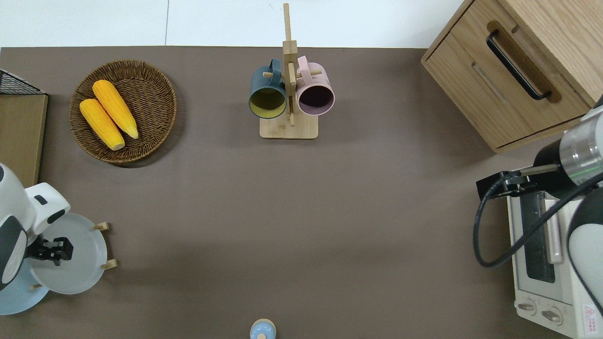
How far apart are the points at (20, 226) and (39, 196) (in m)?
0.129
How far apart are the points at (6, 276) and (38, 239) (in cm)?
16.6
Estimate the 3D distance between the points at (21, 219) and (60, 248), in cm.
15.3
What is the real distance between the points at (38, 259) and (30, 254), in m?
0.055
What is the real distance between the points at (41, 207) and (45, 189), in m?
0.039
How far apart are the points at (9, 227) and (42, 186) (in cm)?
16.1
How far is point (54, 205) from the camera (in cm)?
55.1
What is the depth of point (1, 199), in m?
0.414
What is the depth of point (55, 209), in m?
0.548
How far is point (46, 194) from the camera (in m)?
0.556
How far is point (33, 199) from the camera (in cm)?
53.8
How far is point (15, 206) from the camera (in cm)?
44.4
